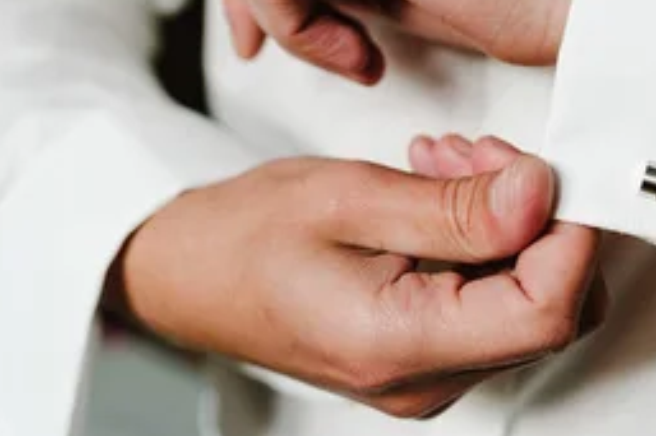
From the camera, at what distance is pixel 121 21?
0.91m

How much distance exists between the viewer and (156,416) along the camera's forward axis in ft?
5.29

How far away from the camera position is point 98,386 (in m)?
1.72

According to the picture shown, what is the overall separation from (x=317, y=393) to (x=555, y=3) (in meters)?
0.27

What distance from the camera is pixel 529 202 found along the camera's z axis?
0.50 meters

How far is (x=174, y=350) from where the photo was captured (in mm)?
2753

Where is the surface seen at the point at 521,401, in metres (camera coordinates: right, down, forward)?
(0.09, 0.08, 0.67)

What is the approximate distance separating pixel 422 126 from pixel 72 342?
0.20 m

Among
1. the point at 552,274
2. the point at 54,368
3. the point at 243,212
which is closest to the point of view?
the point at 552,274

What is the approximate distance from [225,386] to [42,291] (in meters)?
0.14

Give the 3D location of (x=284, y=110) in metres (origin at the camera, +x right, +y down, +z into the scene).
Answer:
(-0.02, -0.06, 0.76)

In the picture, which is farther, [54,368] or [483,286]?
[54,368]

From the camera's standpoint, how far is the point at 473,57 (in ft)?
2.19

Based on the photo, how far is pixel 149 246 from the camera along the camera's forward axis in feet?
2.26

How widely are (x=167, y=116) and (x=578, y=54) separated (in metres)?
0.28

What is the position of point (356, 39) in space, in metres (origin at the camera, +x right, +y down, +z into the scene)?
(0.01, -0.08, 0.63)

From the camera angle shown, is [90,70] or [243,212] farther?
[90,70]

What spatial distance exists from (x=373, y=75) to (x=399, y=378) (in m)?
0.15

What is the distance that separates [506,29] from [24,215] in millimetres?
305

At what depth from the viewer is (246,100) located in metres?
0.79

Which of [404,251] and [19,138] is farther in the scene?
[19,138]

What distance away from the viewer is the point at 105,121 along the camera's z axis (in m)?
0.73

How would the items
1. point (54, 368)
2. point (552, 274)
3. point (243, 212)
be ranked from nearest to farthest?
point (552, 274)
point (243, 212)
point (54, 368)
